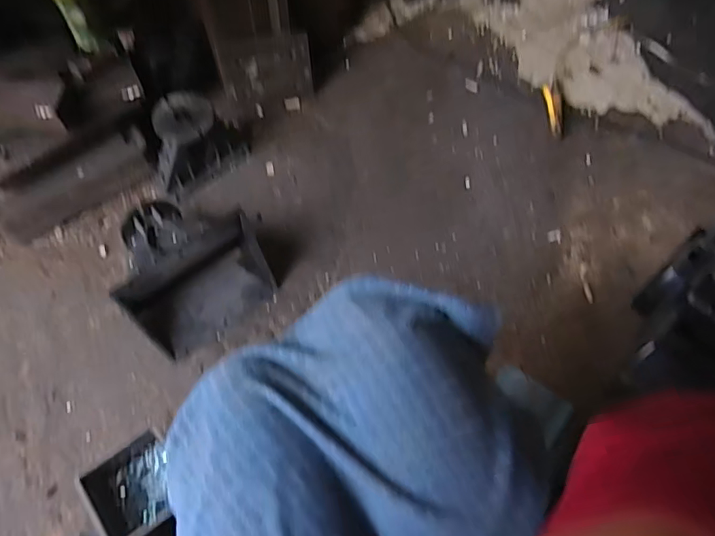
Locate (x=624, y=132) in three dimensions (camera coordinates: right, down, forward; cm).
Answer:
(62.0, -31.5, 119.1)

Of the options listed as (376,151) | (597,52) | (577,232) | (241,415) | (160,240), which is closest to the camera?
(241,415)

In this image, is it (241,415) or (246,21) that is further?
(246,21)

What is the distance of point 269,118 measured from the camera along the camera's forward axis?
120.4 cm

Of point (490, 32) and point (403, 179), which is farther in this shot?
point (490, 32)

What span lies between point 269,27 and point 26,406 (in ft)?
2.912

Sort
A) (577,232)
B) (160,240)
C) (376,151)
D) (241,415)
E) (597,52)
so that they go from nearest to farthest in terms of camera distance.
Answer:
(241,415) → (160,240) → (577,232) → (376,151) → (597,52)

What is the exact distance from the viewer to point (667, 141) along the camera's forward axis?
1.183 meters

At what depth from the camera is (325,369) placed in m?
0.460

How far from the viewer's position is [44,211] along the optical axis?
103.0 cm

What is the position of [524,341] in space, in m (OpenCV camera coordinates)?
(0.312, 0.138, 0.959)

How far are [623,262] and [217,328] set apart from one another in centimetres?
80.7

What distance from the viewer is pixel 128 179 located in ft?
3.471

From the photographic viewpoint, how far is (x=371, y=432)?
43.7 centimetres

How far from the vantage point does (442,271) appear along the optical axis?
3.384ft

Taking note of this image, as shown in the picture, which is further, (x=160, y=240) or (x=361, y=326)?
(x=160, y=240)

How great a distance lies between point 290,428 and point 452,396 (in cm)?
14.0

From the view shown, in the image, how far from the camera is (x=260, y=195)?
109.5cm

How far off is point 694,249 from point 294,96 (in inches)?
34.68

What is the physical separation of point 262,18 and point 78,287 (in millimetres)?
673

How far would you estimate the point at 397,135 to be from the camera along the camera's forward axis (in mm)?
1187

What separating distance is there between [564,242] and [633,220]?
16.2cm

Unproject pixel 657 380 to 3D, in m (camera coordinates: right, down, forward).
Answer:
(0.404, 0.152, 0.691)
